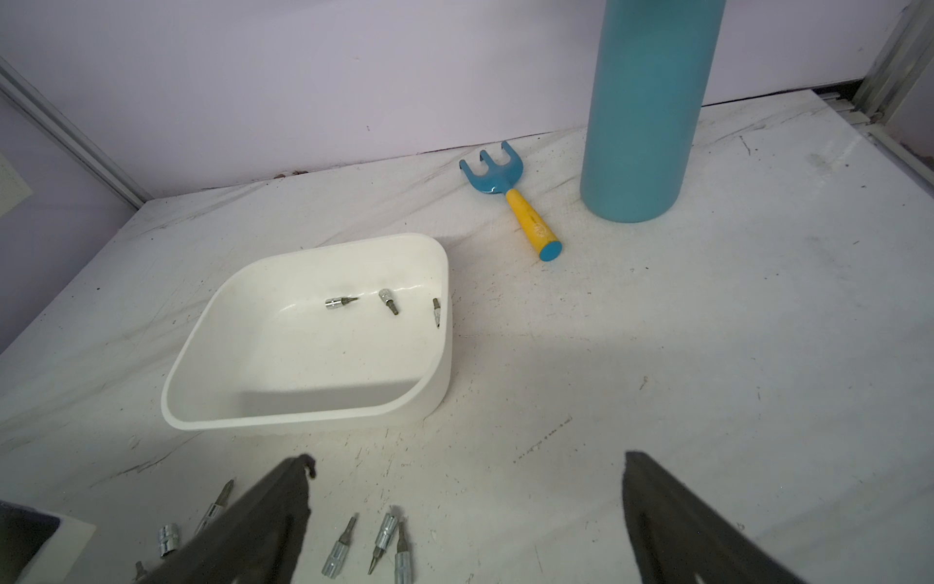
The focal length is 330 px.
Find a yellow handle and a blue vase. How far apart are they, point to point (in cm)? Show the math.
Yellow handle: at (543, 240), depth ≈ 33.1 cm
Blue vase: at (659, 35), depth ≈ 22.9 cm
Gap across the image ≈ 13.4 cm
Depth gap = 33.1 - 22.9 = 10.2 cm
Straight-line distance = √(gap across the image² + depth gap²) = √(13.4² + 10.2²) = 16.8 cm
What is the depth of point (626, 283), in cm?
30.9
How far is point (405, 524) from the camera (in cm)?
23.5
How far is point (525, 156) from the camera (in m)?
0.461
